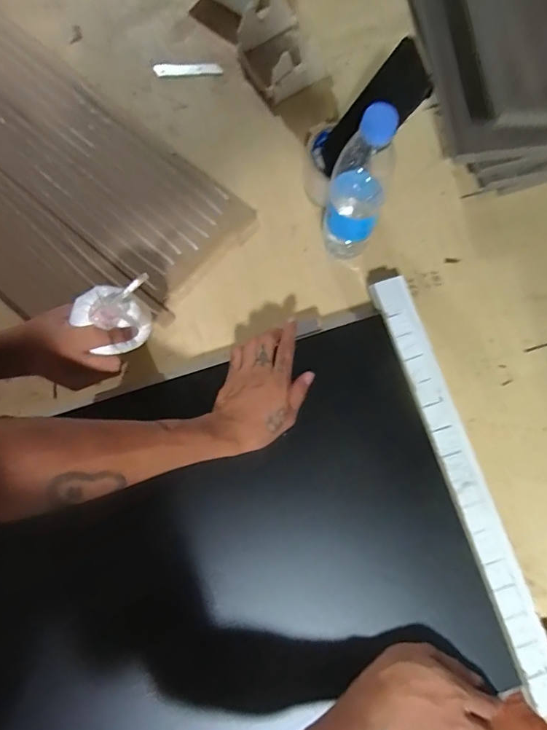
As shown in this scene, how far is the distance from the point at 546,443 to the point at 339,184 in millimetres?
415

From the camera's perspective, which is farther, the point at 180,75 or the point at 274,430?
the point at 180,75

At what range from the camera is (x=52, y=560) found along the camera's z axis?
0.466 m

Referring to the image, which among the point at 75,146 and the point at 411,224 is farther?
the point at 75,146

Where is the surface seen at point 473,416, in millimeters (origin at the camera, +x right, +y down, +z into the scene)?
(262, 69, 527)

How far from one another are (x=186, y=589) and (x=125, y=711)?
135 millimetres

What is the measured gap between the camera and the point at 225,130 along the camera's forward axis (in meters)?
0.674

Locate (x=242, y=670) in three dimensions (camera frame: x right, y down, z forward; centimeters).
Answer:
(-3.3, 33.3, 42.7)

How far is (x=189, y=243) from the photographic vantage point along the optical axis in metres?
0.599

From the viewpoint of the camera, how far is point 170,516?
0.507 m

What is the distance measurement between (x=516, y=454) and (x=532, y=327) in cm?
17.4

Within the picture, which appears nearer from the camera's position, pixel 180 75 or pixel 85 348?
pixel 85 348

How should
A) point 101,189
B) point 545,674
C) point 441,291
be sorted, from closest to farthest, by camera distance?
1. point 545,674
2. point 441,291
3. point 101,189

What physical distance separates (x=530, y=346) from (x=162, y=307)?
49.9 cm

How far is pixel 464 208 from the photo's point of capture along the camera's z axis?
0.601 metres

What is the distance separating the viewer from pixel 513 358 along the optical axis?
21.31 inches

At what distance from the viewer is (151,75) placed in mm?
691

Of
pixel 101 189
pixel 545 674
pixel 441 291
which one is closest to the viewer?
pixel 545 674

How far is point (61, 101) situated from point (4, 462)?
0.625m

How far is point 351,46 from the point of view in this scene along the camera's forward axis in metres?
0.680

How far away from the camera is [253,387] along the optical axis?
0.463 metres

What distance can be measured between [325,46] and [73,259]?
501 millimetres

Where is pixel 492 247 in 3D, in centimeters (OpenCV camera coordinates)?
(30.9, -16.3, 58.7)
